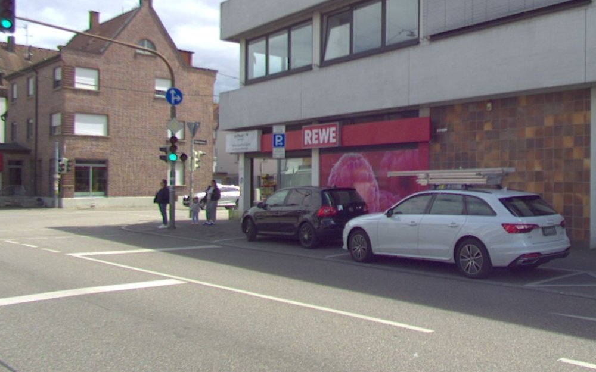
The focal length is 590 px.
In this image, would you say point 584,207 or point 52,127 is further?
point 52,127

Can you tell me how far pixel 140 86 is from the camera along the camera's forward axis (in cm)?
4387

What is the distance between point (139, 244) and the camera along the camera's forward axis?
16207 millimetres

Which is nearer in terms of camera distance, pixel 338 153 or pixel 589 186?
pixel 589 186

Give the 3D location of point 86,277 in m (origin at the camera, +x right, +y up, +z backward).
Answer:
(-3.29, -1.41, -10.16)

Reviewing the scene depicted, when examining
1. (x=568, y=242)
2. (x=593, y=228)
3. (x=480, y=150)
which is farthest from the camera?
(x=480, y=150)

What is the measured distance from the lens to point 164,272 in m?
10.7

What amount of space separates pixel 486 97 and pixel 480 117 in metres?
0.53

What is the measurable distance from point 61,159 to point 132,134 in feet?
16.6

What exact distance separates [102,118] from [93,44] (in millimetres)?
7825

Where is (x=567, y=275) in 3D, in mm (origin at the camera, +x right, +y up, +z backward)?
(4339, -1419, -9074)

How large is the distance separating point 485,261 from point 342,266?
2.94 m

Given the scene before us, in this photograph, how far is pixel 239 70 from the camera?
980 inches

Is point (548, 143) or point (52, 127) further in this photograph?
point (52, 127)

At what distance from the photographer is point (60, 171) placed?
39583 millimetres

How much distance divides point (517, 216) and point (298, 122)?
13157 millimetres

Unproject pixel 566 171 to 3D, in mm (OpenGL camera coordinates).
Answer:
(5920, 314, -12422)

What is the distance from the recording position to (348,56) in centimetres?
1888

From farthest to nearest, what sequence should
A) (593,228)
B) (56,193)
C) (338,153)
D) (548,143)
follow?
(56,193) → (338,153) → (548,143) → (593,228)

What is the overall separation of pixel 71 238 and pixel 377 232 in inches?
424

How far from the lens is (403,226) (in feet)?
34.9

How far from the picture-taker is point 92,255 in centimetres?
1346

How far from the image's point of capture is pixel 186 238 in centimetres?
1785
